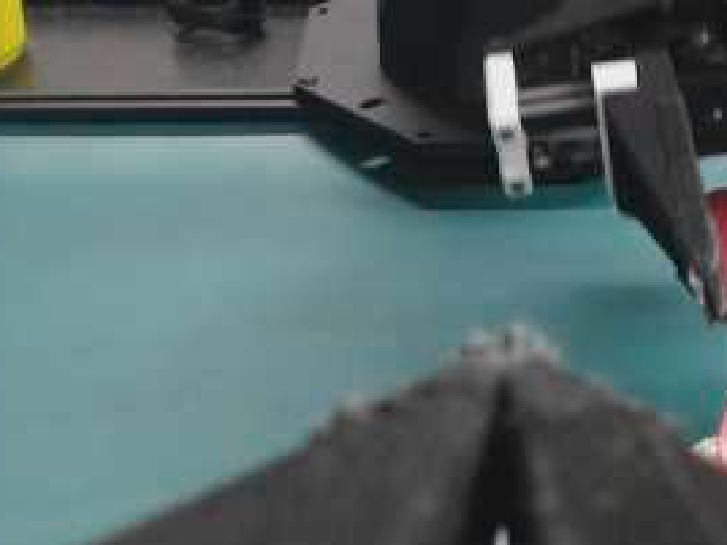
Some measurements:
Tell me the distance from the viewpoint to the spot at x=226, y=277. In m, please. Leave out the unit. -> 0.660
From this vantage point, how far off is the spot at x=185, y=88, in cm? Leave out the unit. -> 78.8
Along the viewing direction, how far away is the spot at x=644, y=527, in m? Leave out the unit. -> 0.082
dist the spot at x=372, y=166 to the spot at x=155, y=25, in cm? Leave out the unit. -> 18.3
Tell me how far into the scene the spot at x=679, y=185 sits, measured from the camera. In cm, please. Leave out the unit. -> 50.2
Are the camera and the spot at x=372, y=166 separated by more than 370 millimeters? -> Yes.
